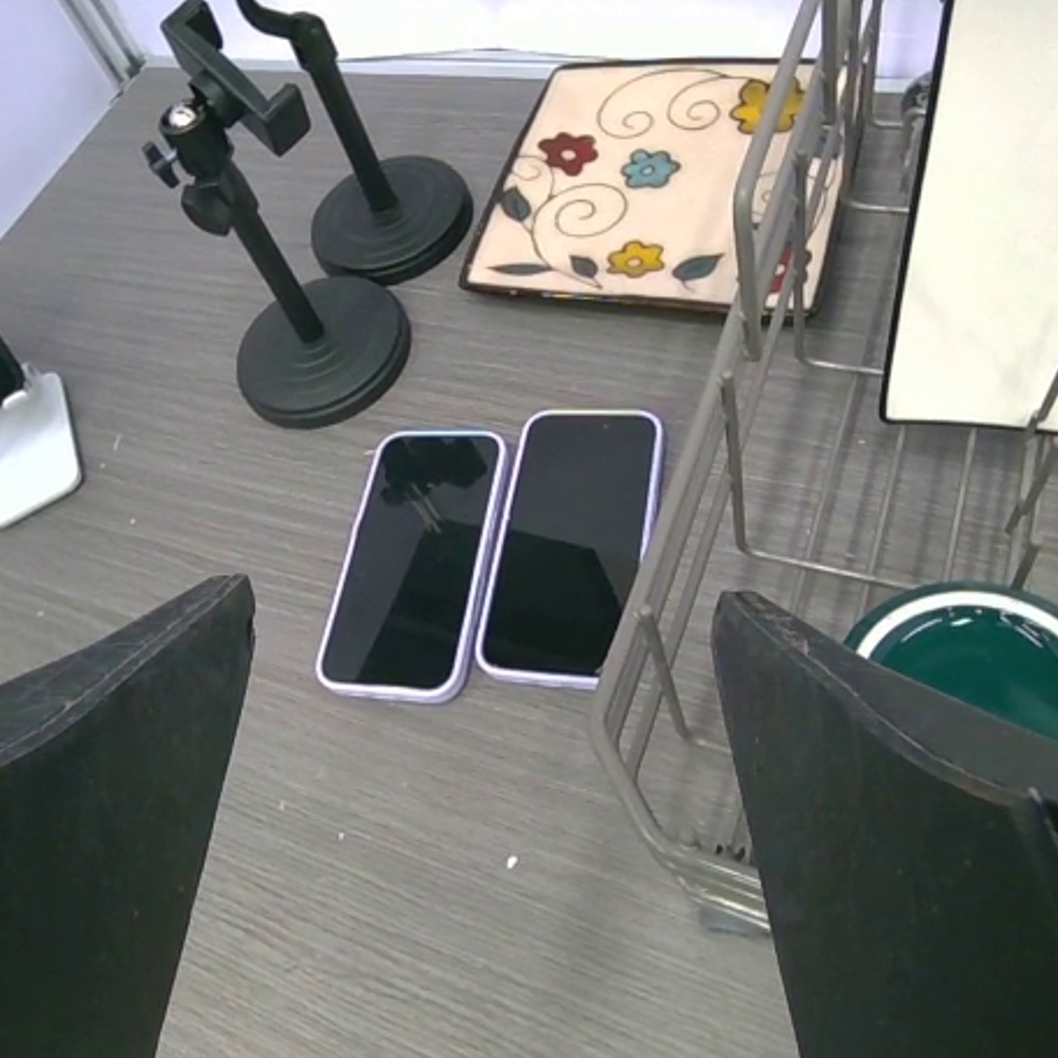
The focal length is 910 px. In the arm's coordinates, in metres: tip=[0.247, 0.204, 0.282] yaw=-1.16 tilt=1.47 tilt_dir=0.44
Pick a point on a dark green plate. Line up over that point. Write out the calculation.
Dark green plate: at (980, 653)
Going straight down, the gripper lands at: (664, 904)
Error right in the picture ≈ 0.110 m
Error up in the picture ≈ 0.042 m
Picture right, in the arm's axes = (cos(yaw), sin(yaw)) = (cos(-1.16), sin(-1.16)) = (0.399, -0.917)
Picture up, in the arm's axes = (-sin(yaw), cos(yaw)) = (0.917, 0.399)
Move = error right * picture right + error up * picture up = 0.110 * (0.399, -0.917) + 0.042 * (0.917, 0.399) = (0.082, -0.084) m
Goal = tip + move = (0.247, 0.204) + (0.082, -0.084) = (0.329, 0.120) m
Length of the move = sqrt(0.082^2 + (-0.084)^2) = 0.117 m
Lined up already (within 0.02 m)? 0.117 >= 0.02, so no
